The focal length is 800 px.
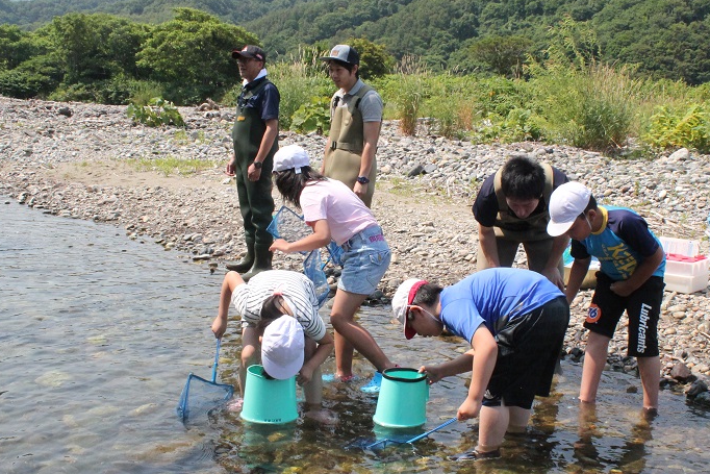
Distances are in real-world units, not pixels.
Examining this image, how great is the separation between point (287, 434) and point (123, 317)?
9.39 feet

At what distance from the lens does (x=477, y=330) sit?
386cm

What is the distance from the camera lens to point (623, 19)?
56.6m

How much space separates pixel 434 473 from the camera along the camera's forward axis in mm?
4264

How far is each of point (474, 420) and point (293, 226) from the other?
1657 millimetres

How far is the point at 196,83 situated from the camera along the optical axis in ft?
113

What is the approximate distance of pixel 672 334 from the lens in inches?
239

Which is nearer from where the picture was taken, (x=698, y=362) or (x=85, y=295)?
(x=698, y=362)

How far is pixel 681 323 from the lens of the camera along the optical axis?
244 inches

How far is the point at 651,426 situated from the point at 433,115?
11.1m

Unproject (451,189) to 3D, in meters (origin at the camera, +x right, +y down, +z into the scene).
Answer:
(1.36, -0.67, 11.24)

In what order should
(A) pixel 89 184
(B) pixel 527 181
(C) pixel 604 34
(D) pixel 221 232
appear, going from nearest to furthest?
(B) pixel 527 181 → (D) pixel 221 232 → (A) pixel 89 184 → (C) pixel 604 34

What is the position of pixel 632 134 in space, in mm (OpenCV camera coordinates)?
(4567, -1675, 13071)

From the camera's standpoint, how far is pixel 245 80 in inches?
285

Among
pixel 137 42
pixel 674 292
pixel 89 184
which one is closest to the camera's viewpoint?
pixel 674 292

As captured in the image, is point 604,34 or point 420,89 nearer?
point 420,89

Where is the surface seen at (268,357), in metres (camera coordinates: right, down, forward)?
(-0.46, 0.64, 4.22)

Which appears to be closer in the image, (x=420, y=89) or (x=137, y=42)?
(x=420, y=89)

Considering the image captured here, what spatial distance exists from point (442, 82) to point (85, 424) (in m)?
14.3

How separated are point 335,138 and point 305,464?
2.99 meters

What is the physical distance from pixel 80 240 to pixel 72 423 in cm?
578

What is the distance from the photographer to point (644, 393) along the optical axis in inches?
199

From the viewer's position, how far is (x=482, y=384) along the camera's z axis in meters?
3.85
